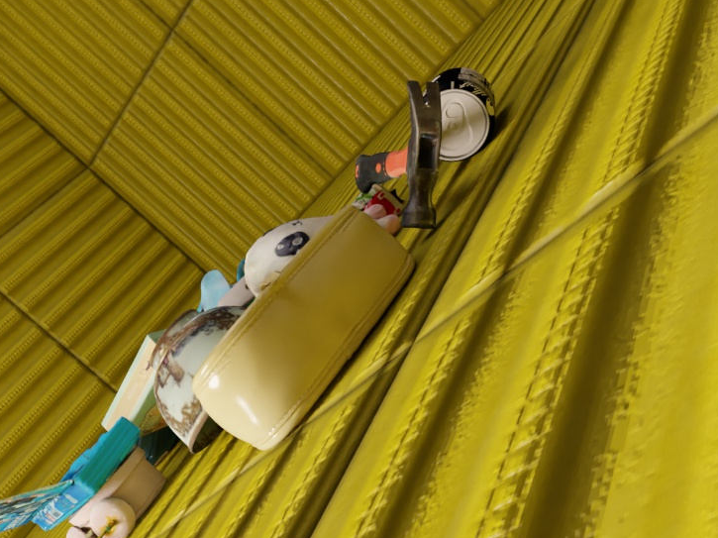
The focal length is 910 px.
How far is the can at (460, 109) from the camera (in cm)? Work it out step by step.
Edge pixels: (460, 67), (467, 159)
Physical span: about 9.7 cm
Apparent span = sqrt((467 - 460)^2 + (159 - 67)^2) = 92 px
Distance = focal length * physical span / apparent span = 910 * 9.7 / 92 = 95.9 cm
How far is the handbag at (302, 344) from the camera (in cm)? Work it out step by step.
Edge pixels: (385, 228), (223, 429)
Physical span: about 21.7 cm
Apparent span = sqrt((385 - 223)^2 + (429 - 228)^2) = 258 px
Distance = focal length * physical span / apparent span = 910 * 21.7 / 258 = 76.5 cm
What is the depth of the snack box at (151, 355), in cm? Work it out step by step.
Edge pixels: (208, 308), (145, 435)
Physical span: about 16.8 cm
Apparent span = sqrt((208 - 145)^2 + (435 - 308)^2) = 142 px
Distance = focal length * physical span / apparent span = 910 * 16.8 / 142 = 107.7 cm
